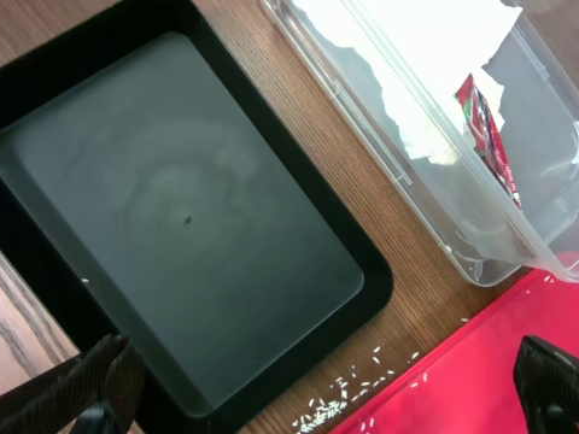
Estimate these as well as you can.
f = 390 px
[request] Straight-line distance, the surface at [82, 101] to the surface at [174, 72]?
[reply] The Euclidean distance from the surface at [82, 101] to the surface at [174, 72] measures 6.9cm.
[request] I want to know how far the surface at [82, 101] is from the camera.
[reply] The surface at [82, 101] has a depth from the camera of 30.2cm.
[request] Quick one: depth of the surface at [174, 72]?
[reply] Seen from the camera, the surface at [174, 72] lies at a depth of 30.9cm.
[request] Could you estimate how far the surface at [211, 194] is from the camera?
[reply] The depth at the surface at [211, 194] is 30.3cm.
